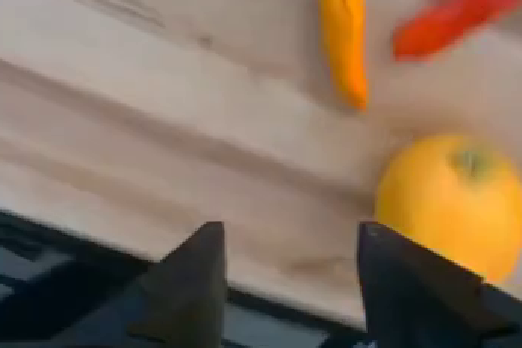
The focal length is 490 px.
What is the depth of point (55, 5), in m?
0.179
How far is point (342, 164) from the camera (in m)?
0.213
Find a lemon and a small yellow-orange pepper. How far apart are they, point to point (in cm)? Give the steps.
Lemon: pixel (453, 206), depth ≈ 16.9 cm
Small yellow-orange pepper: pixel (344, 20), depth ≈ 16.0 cm
Gap in the image plane ≈ 7.3 cm
Depth gap = 16.9 − 16.0 = 0.9 cm
Straight-line distance = √(gap in the image plane² + depth gap²) = √(7.3² + 0.9²) = 7.4 cm
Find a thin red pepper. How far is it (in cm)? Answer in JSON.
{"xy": [480, 2], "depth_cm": 15.4}
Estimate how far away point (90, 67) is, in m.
0.194
